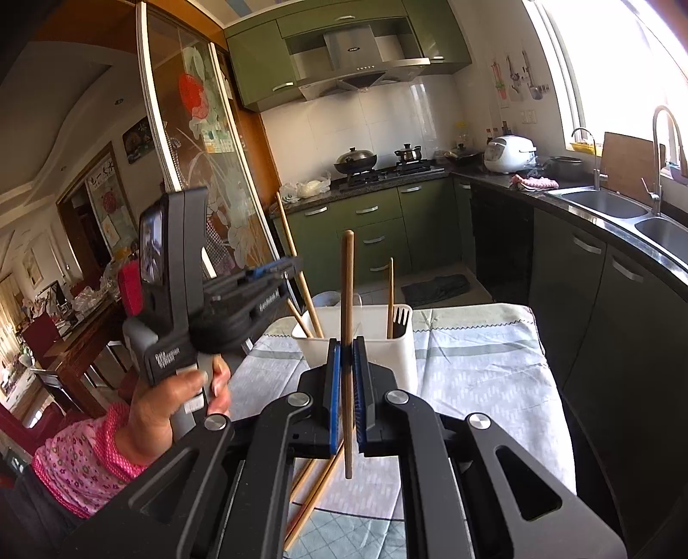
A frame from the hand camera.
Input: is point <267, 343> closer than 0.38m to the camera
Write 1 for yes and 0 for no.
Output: 0
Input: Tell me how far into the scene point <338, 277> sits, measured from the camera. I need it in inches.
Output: That's 77.7in.
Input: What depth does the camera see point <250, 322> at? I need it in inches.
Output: Its depth is about 6.1in.
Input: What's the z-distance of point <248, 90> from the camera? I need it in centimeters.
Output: Maybe 142.8cm.
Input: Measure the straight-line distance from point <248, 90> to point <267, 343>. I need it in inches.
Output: Approximately 70.9in.
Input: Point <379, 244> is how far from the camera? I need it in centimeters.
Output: Roughly 183.7cm.
